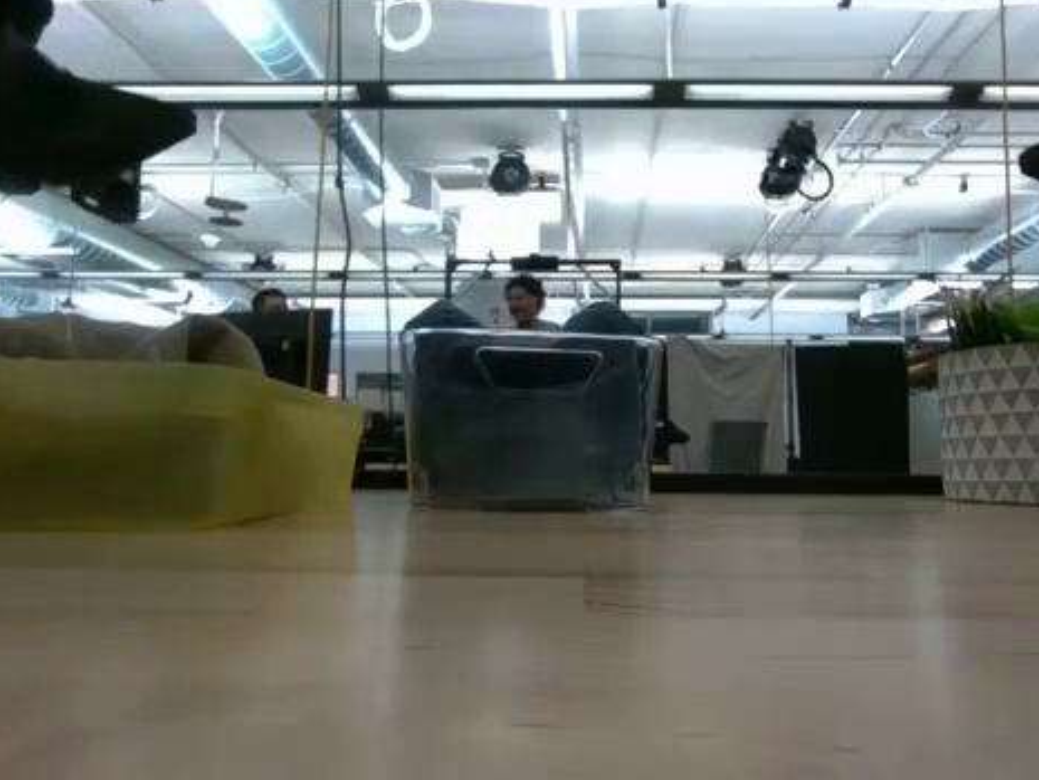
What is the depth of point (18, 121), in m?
0.334
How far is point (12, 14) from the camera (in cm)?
37.0
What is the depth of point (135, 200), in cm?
44.7
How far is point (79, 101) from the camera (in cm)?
34.8
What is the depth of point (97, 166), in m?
0.367
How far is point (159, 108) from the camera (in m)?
0.357
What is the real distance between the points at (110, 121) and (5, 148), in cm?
4.4
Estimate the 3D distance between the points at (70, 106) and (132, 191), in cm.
10.6
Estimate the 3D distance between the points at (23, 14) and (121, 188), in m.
0.101
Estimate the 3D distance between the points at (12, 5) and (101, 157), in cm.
9.0
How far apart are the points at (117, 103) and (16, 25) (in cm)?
8.7
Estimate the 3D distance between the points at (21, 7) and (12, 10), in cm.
0.6
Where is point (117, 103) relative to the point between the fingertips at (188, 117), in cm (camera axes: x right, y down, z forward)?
-2.7, -0.2, -1.4
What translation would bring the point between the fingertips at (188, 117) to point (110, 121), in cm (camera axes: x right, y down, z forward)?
-2.9, 0.7, -1.5
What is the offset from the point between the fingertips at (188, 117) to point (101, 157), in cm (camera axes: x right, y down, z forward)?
-4.5, 1.9, 0.3
